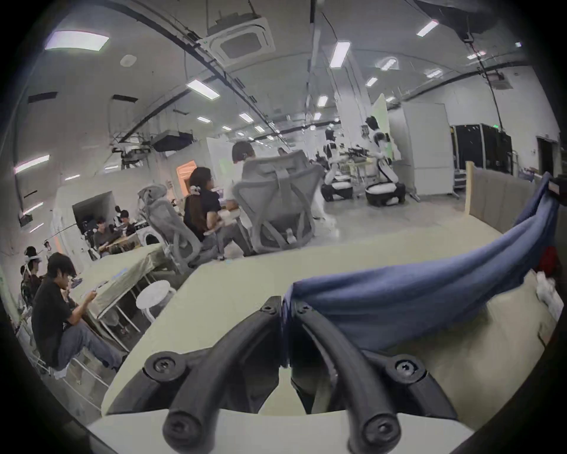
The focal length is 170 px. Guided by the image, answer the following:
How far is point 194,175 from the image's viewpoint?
1235mm

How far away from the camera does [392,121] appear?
7.950 feet

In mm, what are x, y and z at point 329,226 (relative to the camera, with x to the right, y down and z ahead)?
(652, -16, 2351)

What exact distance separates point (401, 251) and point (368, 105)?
5756 mm

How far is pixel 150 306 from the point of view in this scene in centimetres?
75.3

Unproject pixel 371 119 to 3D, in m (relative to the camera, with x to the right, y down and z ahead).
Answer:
(1.445, -1.769, 2.146)

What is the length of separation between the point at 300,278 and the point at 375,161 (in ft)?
8.739

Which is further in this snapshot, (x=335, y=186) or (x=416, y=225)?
(x=335, y=186)

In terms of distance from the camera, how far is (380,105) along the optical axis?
247.4cm

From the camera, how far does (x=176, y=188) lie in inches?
241.87

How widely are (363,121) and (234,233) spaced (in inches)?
214.77

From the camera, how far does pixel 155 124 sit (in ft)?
14.778

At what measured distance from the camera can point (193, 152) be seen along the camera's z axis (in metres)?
5.582

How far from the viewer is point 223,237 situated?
59.15 inches

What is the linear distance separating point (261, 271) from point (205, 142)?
6441mm

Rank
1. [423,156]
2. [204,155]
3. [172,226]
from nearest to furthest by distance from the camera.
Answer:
[172,226], [423,156], [204,155]

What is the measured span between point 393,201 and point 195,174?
2.852 m

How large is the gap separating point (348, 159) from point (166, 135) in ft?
18.950

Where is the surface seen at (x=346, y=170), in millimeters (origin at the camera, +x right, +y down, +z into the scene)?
(1460, -1342, 3604)

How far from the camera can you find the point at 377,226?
1.984 m

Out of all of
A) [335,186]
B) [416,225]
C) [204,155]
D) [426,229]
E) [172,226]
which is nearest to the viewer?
[426,229]

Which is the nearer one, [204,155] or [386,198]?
[386,198]

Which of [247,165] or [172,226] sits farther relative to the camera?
[172,226]
